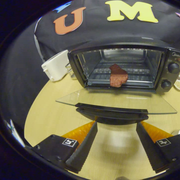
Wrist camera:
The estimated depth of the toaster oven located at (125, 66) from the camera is 34 centimetres.
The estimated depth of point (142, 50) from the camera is 14 centimetres.
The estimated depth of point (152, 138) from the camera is 6 centimetres.
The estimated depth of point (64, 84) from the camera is 48 centimetres.
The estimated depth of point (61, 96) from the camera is 41 centimetres.
